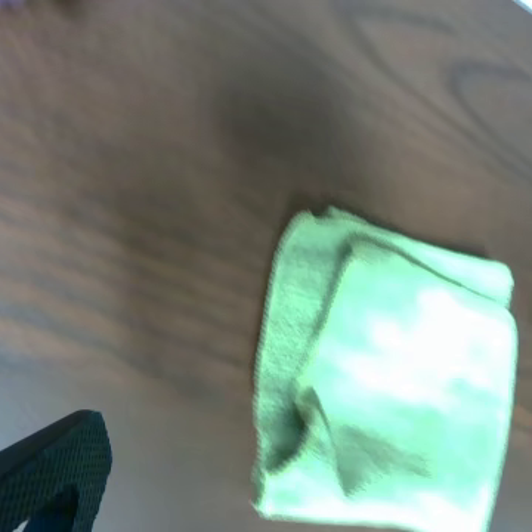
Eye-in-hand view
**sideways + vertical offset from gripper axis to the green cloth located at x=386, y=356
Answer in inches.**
right: 1.3, then down: 3.3

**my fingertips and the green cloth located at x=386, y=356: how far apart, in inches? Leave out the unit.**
6.5

